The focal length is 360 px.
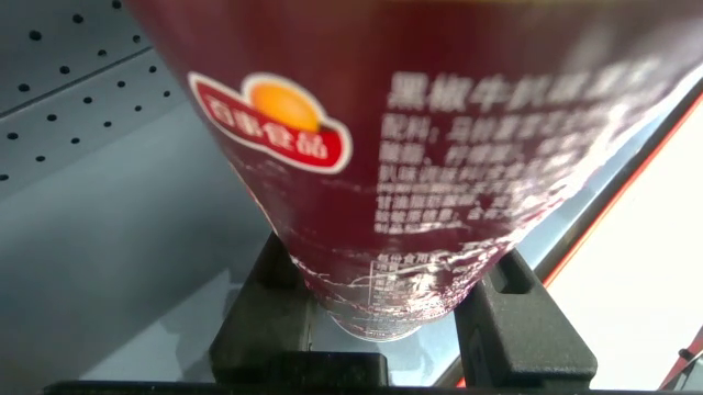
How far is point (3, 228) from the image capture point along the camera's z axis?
9.15 inches

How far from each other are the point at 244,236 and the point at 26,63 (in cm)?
16.7

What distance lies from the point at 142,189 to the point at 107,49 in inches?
3.81

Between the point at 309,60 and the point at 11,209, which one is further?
the point at 11,209

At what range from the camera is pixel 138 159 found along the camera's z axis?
0.27 m

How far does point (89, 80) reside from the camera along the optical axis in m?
0.24

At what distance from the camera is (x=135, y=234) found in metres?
0.24

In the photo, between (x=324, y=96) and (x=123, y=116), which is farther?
(x=123, y=116)

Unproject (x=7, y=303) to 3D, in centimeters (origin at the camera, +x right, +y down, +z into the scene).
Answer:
(-20.4, 6.1, 21.0)

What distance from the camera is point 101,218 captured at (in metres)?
0.24

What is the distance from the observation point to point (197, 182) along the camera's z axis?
10.30 inches

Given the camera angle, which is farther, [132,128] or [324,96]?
[132,128]

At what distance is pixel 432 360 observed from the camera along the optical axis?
0.685ft

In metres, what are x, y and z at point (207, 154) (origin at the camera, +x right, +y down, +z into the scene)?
(-0.111, -0.036, 0.276)

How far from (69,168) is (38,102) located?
2.01 inches

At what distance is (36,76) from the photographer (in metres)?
0.22

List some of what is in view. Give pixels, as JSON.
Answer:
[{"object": "can", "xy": [417, 143]}]

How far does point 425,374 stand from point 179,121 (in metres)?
0.26
